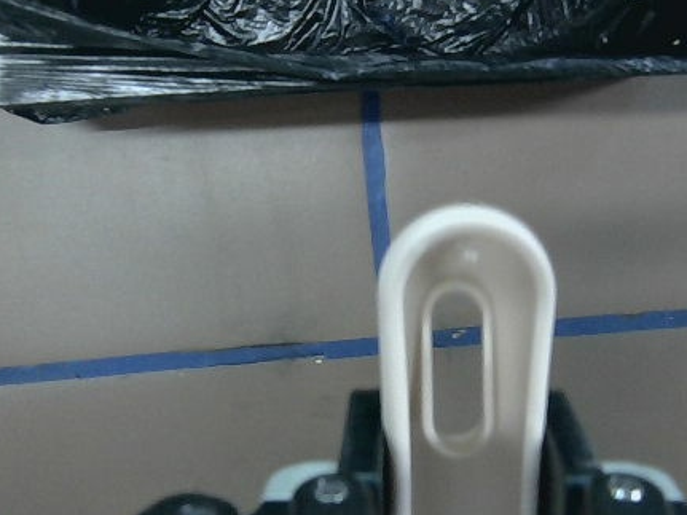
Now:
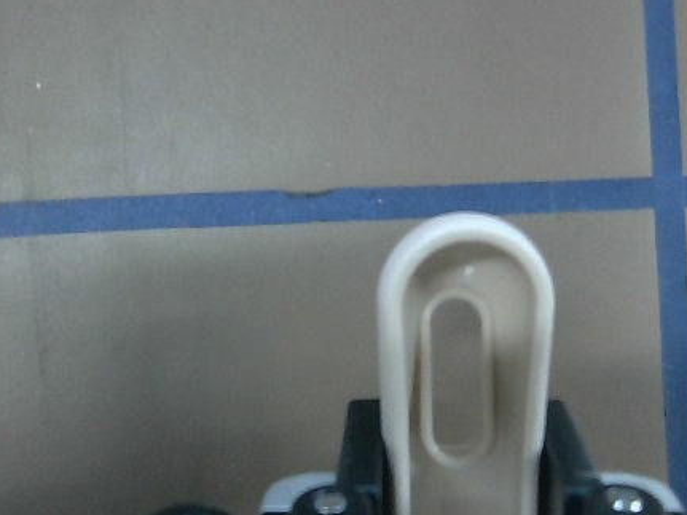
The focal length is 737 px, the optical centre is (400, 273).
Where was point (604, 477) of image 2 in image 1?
on the gripper
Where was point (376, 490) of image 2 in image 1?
on the gripper
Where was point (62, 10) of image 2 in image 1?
hidden
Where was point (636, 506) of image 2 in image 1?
on the gripper
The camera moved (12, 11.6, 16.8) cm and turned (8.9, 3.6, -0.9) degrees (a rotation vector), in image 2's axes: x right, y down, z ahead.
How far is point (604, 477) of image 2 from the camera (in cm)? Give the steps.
In image 1: it moves with the camera, so can't triangulate
Depth by eye ≈ 11.7 cm
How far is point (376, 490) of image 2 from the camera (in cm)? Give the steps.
In image 1: it moves with the camera, so can't triangulate
Depth by eye ≈ 11.6 cm
